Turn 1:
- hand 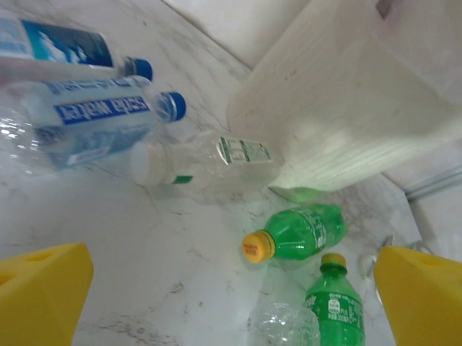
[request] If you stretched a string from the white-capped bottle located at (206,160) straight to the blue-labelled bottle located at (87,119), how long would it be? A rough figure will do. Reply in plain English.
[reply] That's roughly 11 cm.
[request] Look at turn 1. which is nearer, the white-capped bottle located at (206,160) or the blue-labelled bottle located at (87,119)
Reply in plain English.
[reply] It's the blue-labelled bottle.
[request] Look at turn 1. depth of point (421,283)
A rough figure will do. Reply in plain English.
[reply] It's 7 cm away.
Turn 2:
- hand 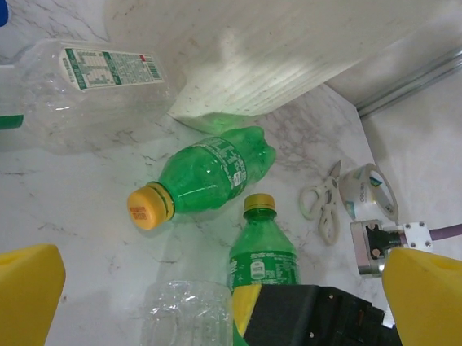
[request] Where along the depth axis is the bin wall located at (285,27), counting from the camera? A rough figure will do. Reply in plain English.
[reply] 22 cm, roughly.
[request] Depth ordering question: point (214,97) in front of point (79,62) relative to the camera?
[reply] No.
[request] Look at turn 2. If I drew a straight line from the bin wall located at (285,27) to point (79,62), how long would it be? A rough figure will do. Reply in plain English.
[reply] Somewhere around 14 cm.
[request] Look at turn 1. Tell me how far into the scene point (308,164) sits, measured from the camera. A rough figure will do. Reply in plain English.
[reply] It's roughly 35 cm from the lens.
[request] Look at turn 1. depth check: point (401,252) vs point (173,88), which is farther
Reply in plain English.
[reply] point (173,88)
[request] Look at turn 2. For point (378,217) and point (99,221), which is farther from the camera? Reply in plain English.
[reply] I'd go with point (378,217).
